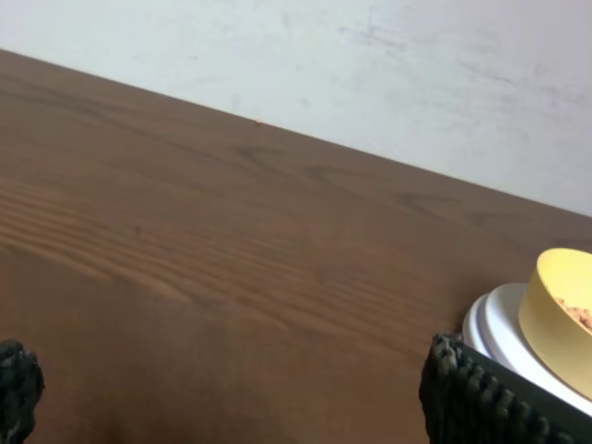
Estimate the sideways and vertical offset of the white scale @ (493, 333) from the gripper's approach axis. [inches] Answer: 7.2 in to the right; 5.6 in down
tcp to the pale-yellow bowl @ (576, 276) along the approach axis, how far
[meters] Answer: 0.210 m
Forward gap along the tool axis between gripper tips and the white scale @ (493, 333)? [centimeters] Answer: 17.3 cm
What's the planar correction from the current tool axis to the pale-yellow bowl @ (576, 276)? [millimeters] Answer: 260 mm to the right; 121 mm down
